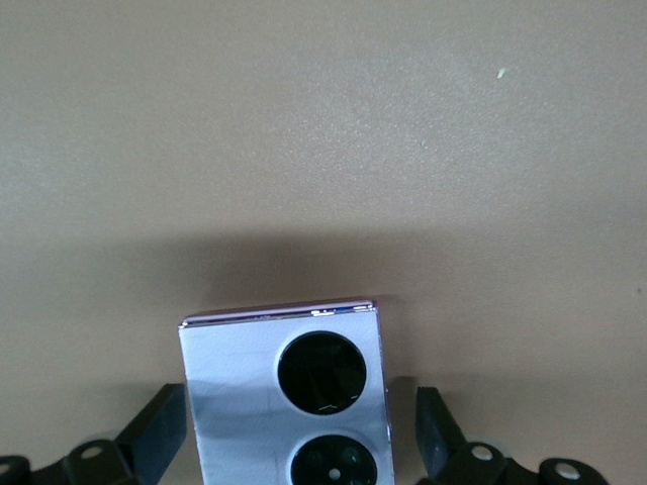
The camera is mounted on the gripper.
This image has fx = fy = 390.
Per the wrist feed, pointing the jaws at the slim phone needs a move up.
